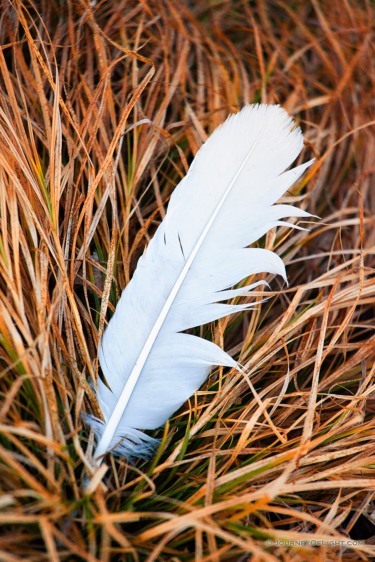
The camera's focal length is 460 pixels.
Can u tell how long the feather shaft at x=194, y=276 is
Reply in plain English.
Approximately 14.0 centimeters.
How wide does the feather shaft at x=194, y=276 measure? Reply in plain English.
Something like 4.0 centimeters.
